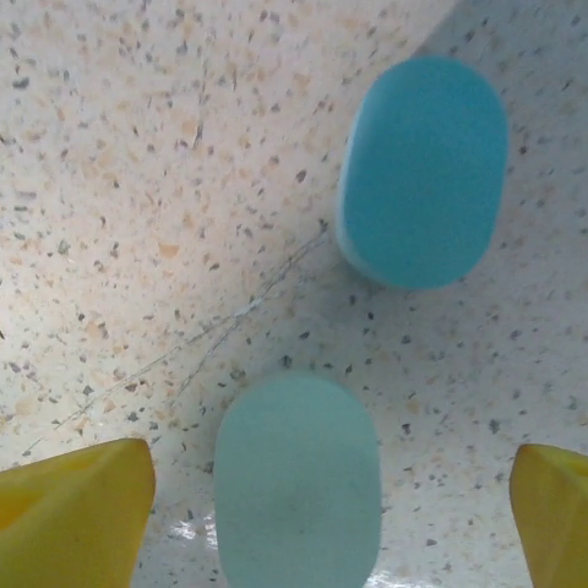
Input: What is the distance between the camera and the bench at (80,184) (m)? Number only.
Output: 0.130
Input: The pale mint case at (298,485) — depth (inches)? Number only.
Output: 4.4
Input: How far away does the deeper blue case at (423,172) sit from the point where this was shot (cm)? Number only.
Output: 11.6
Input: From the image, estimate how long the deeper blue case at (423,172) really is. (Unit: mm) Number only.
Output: 58
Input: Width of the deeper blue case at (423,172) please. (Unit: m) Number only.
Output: 0.040
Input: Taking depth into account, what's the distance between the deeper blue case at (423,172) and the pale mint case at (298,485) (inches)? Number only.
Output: 3.2
